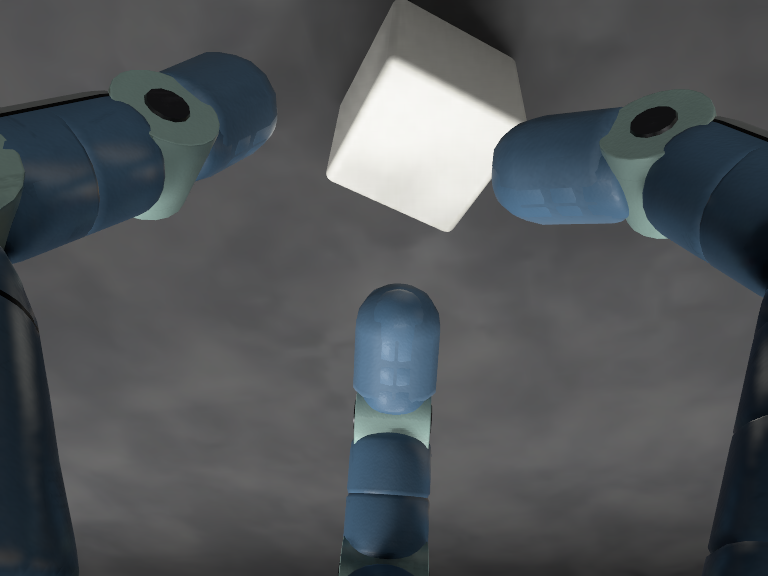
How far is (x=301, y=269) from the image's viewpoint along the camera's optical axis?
21.8 centimetres

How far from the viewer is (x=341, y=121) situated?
0.160m

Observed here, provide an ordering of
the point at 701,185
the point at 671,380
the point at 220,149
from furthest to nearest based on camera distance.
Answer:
1. the point at 671,380
2. the point at 220,149
3. the point at 701,185

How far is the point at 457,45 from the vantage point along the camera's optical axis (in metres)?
0.151

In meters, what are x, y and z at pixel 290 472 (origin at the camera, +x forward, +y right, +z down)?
(0.307, -0.043, 0.085)

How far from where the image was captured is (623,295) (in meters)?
0.218

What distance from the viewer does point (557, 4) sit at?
0.156m

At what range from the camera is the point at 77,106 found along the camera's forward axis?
87 millimetres

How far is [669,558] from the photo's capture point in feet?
1.131

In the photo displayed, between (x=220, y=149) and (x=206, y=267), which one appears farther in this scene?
(x=206, y=267)

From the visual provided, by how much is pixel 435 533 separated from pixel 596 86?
0.248 metres

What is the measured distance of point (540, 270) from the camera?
21.3cm

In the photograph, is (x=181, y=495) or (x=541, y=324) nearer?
(x=541, y=324)

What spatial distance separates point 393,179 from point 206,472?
213mm

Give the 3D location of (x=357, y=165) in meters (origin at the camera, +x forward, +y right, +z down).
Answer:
(0.149, -0.006, -0.028)

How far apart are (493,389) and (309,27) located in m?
0.152

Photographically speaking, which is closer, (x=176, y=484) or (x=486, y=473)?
(x=486, y=473)

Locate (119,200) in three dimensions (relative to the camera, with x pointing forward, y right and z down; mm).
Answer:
(88, -35, -12)

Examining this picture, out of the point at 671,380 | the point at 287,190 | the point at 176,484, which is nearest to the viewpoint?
the point at 287,190

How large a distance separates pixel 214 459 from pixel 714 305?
0.217 m

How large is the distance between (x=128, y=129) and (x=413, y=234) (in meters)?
0.125

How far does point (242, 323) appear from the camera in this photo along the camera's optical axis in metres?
0.238
